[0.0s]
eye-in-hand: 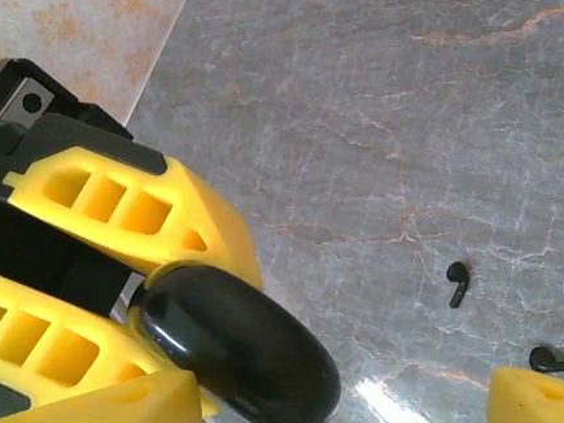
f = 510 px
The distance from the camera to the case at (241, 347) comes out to 99 mm.
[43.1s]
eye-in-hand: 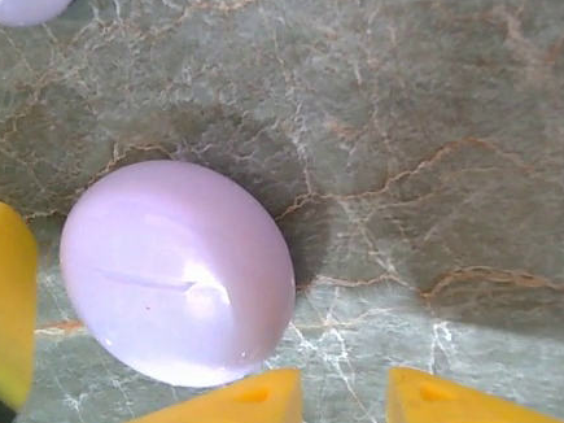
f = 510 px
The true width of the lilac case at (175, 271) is 48 mm.
